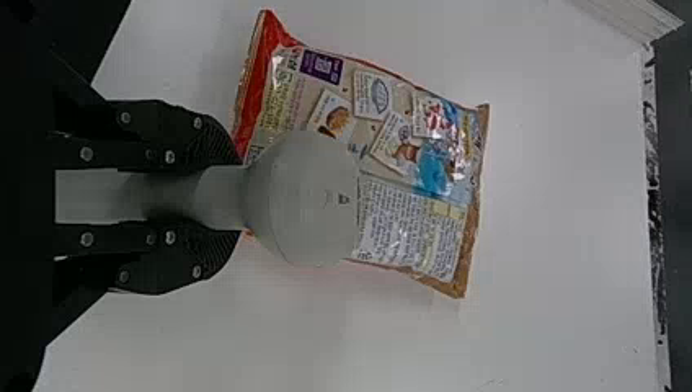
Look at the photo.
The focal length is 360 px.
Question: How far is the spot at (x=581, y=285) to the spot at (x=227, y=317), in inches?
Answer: 14.1in

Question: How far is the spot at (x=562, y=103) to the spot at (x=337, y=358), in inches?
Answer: 15.4in

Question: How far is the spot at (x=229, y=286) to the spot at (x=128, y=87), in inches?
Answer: 6.3in

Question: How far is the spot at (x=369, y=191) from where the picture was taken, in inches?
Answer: 10.1in

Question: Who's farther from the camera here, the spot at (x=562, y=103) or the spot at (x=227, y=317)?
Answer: the spot at (x=562, y=103)

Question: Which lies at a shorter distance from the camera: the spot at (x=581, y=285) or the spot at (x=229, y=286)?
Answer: the spot at (x=229, y=286)

